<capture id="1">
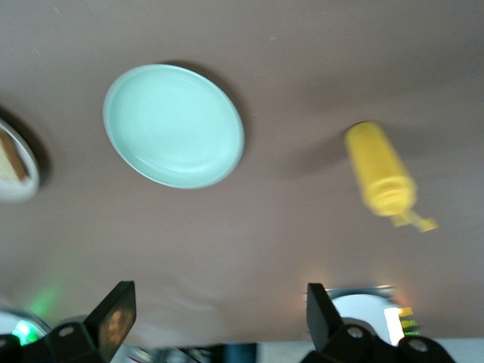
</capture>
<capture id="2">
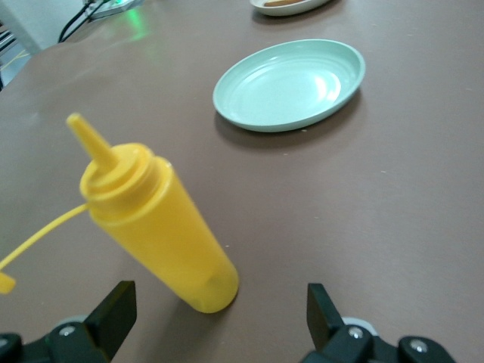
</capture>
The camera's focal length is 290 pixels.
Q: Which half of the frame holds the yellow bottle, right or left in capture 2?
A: left
